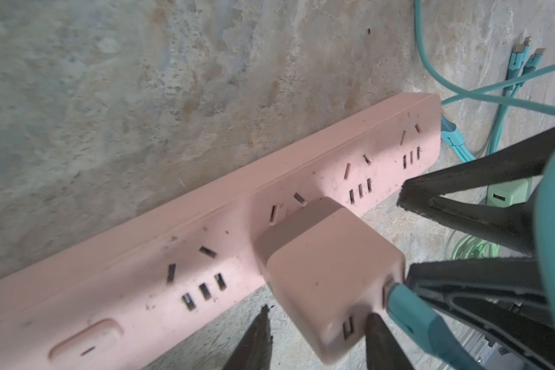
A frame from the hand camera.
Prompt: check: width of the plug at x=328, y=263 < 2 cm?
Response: no

